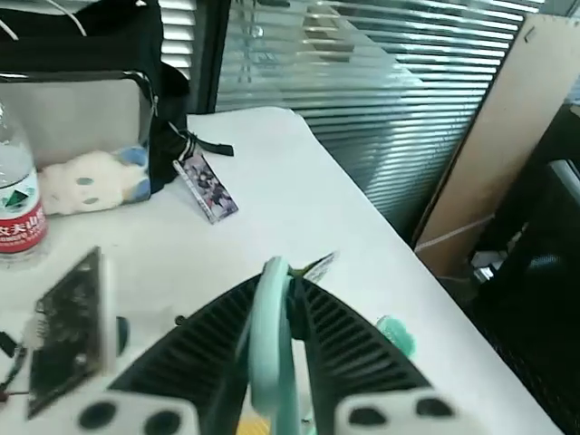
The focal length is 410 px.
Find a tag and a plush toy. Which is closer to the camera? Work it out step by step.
Tag: pixel (208, 190), depth ≈ 55.9 cm
Plush toy: pixel (86, 186), depth ≈ 47.4 cm
Depths: 47.4 < 55.9
Closer: plush toy
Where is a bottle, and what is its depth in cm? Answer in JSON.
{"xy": [14, 208], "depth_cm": 37.8}
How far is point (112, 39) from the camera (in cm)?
41.2
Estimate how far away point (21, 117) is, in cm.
39.4
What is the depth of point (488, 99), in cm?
93.0
